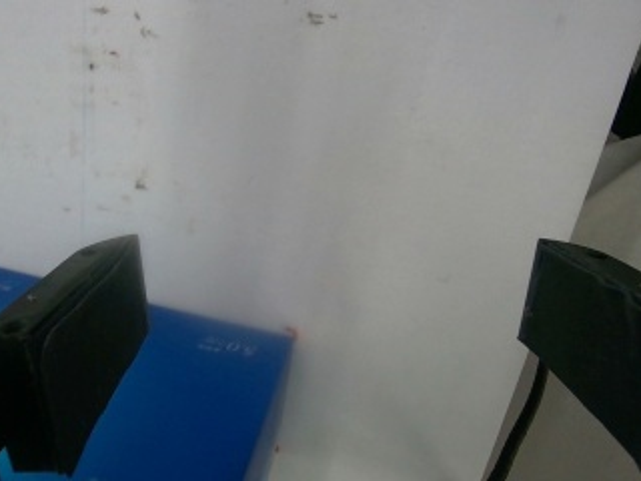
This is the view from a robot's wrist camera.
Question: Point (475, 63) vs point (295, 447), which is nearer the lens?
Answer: Point (475, 63)

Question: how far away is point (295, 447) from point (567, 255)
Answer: 10.9 in

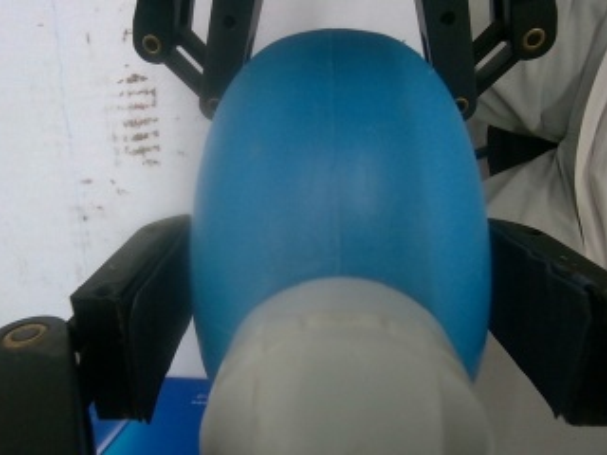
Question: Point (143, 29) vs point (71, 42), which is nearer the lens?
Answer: Point (143, 29)

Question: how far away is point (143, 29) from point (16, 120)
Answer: 11.9 in

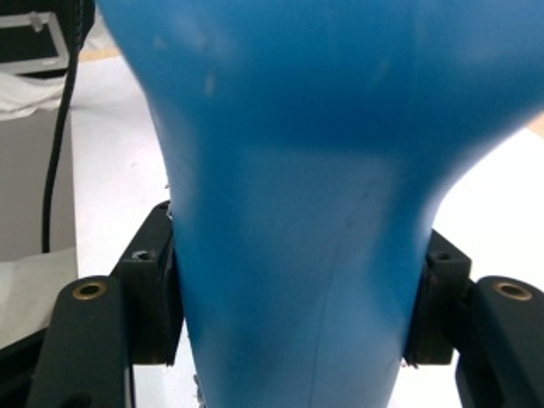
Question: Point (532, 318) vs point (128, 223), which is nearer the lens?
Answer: Point (532, 318)

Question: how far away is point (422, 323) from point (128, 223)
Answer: 11.2 in

